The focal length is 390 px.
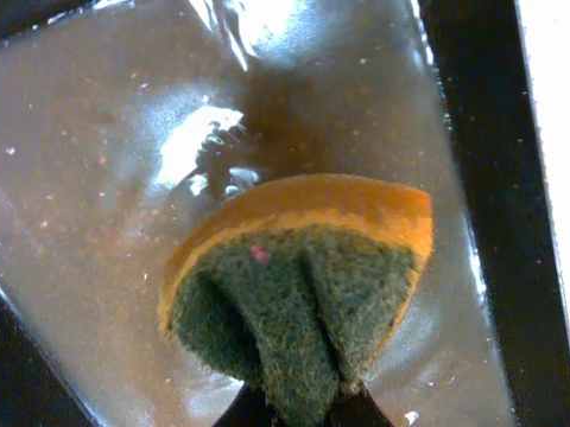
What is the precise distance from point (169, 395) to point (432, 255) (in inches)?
4.95

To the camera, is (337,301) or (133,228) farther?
(133,228)

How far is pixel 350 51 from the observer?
12.5cm

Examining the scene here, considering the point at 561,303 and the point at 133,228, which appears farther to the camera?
the point at 133,228

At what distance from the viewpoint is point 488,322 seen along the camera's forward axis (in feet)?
0.53

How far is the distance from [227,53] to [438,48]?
0.224 feet

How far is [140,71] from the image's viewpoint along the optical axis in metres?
0.13

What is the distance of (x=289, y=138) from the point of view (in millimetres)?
134

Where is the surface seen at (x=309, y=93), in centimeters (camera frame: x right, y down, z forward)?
(0.8, -4.1, 12.9)

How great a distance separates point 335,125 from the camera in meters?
0.13

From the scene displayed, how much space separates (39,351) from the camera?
0.513 ft

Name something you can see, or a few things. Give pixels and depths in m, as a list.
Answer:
- sponge (306,285): 0.073 m

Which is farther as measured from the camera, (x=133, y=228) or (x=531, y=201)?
(x=133, y=228)

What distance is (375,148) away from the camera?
5.35 inches

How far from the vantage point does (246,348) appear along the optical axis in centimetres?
7.9

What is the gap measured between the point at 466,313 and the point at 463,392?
4.3cm

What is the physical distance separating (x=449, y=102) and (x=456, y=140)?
0.01 m

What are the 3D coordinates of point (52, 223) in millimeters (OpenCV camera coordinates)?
(-83, 4, 141)
